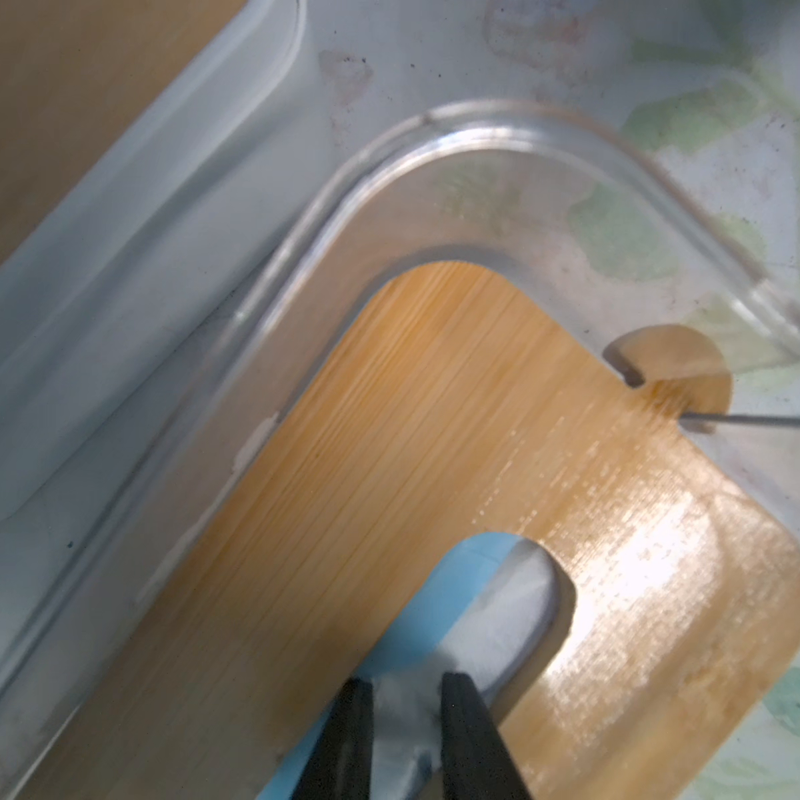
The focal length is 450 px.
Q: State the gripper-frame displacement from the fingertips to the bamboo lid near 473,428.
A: 0.5 inches right / 1.8 inches up / 0.8 inches forward
